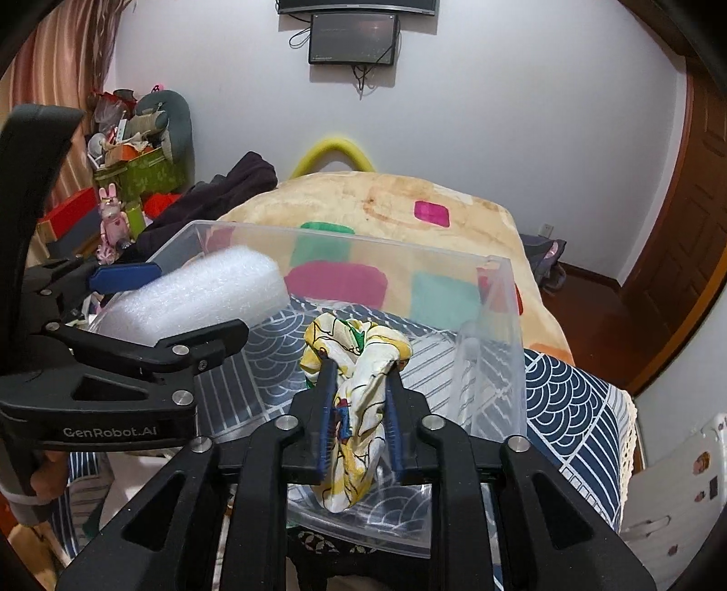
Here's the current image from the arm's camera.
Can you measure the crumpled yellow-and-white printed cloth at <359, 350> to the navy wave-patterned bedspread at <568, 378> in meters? Looks like 0.178 m.
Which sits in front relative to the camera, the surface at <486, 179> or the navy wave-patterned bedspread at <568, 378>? The closer one is the navy wave-patterned bedspread at <568, 378>.
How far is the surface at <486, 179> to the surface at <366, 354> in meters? roughly 1.495 m
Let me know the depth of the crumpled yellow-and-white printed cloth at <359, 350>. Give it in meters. It's roughly 0.122 m from the lens.
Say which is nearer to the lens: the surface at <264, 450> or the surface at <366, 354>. The surface at <264, 450>, it seems.
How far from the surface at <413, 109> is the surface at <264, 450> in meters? Straight line: 1.440 m.
